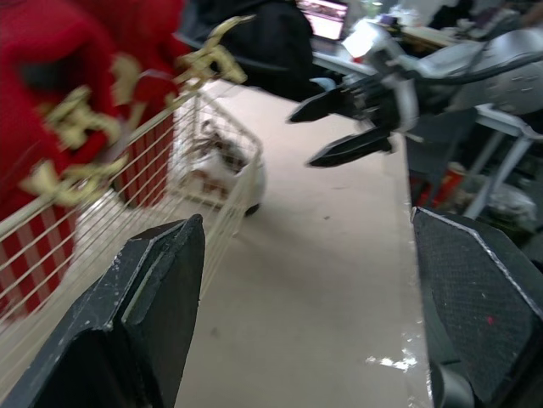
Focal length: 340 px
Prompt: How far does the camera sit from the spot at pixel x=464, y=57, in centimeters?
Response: 30.9

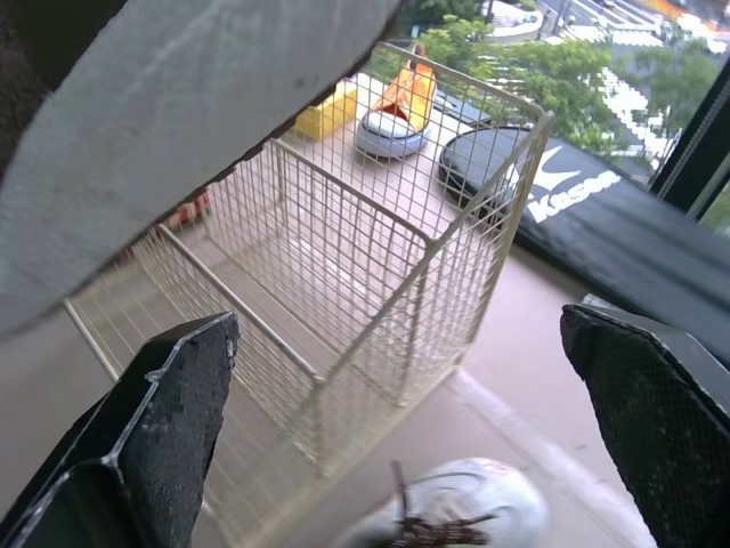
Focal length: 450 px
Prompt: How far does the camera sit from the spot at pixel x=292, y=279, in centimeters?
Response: 41.8

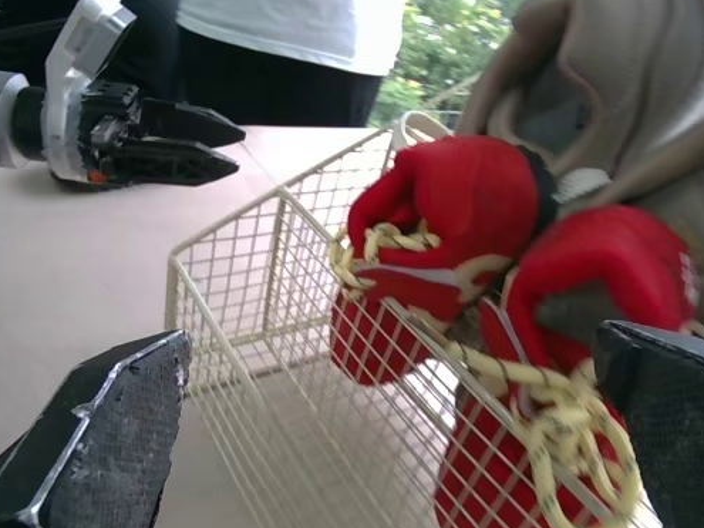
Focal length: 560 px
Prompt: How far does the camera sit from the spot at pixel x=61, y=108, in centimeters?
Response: 32.8

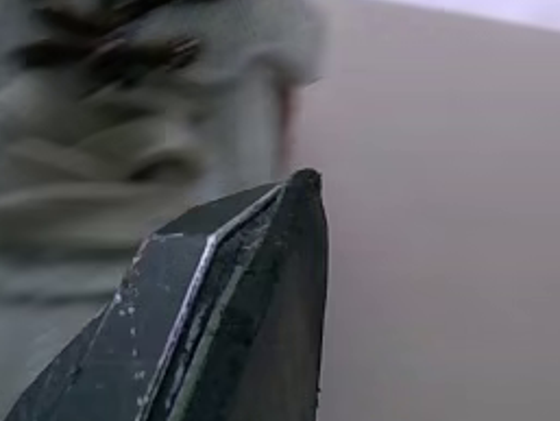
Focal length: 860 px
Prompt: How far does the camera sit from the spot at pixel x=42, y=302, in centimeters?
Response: 13.9

